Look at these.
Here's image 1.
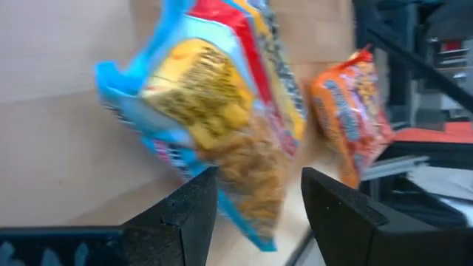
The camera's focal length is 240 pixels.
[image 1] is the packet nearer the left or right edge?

right

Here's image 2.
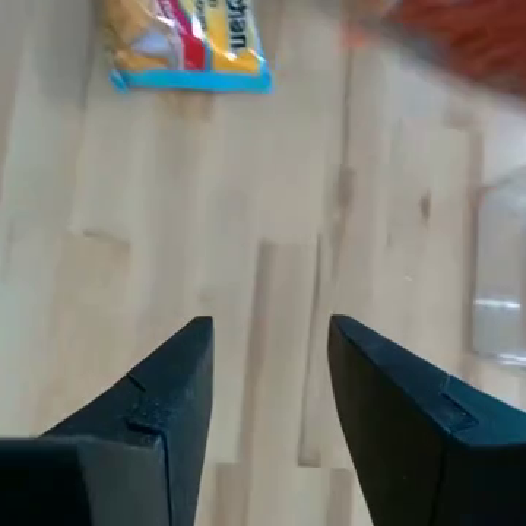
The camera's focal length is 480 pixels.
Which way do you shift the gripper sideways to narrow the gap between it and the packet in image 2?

left

